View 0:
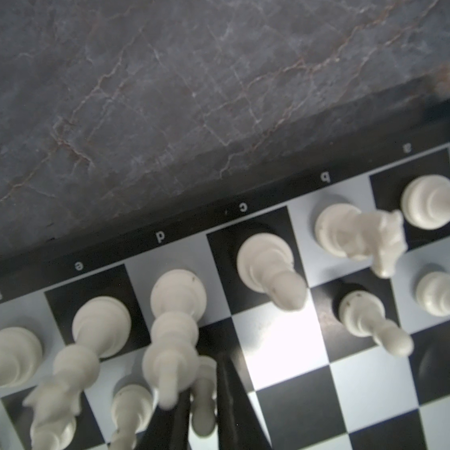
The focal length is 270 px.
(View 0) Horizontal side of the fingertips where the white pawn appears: right
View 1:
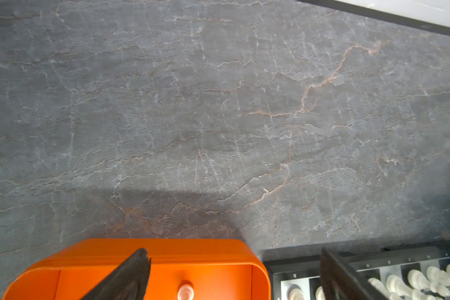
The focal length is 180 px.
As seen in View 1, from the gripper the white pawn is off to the right.
